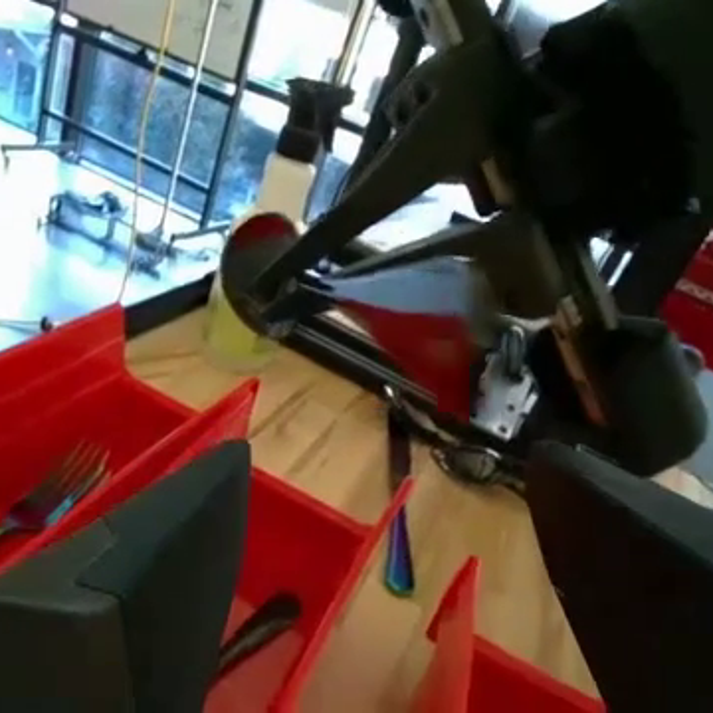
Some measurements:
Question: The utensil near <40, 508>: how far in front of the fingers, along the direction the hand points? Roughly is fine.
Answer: 22 cm

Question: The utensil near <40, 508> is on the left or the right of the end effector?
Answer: left

